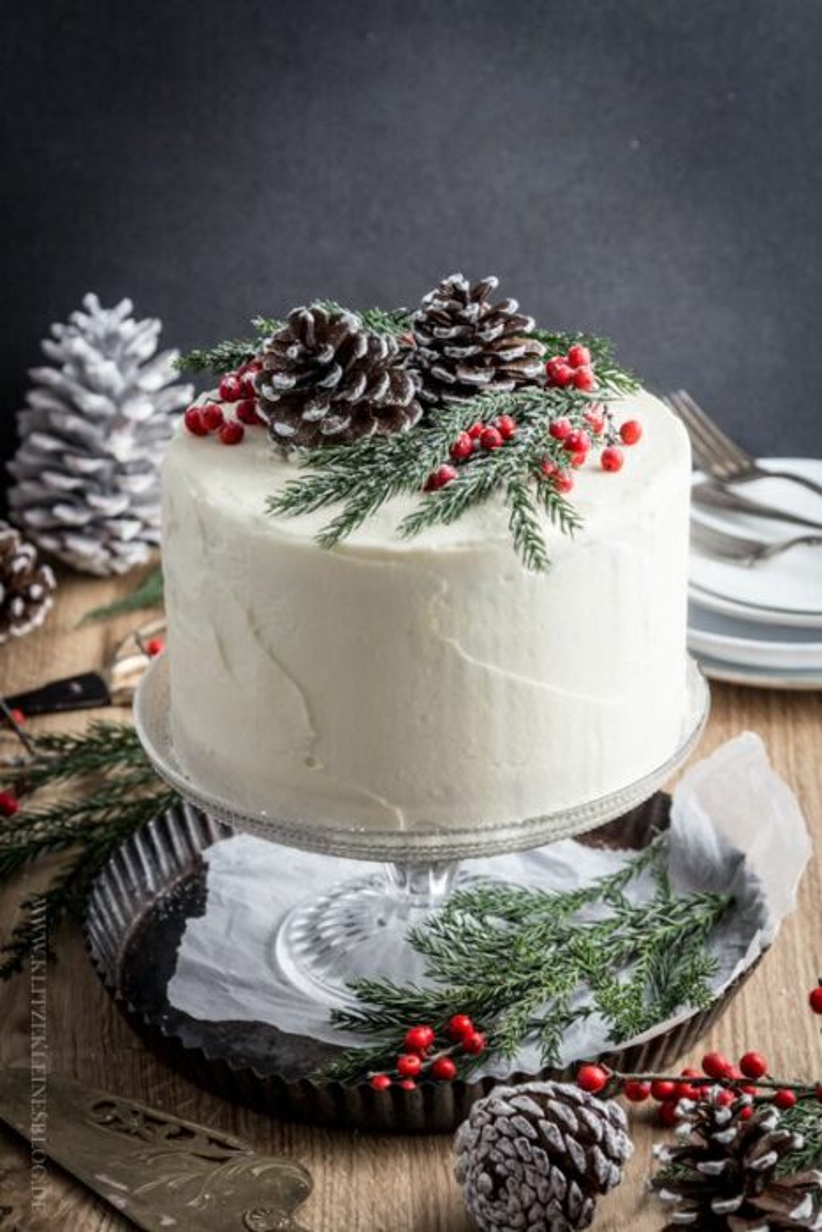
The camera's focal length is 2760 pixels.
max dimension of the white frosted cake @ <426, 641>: 0.160 meters.
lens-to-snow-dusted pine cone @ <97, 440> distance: 1.264 meters.
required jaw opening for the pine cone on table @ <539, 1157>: 0.052 meters.
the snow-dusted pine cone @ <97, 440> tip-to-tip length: 0.125 meters.
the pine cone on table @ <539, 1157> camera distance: 0.831 meters.
